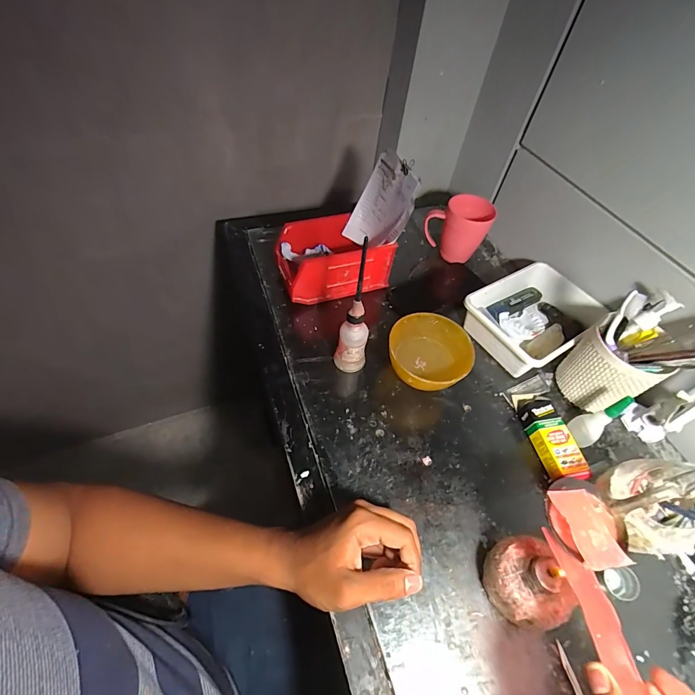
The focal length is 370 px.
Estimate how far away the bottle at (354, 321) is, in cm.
45.9
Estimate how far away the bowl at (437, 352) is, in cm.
49.9
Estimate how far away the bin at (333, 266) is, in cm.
59.0
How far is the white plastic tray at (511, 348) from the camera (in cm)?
56.6
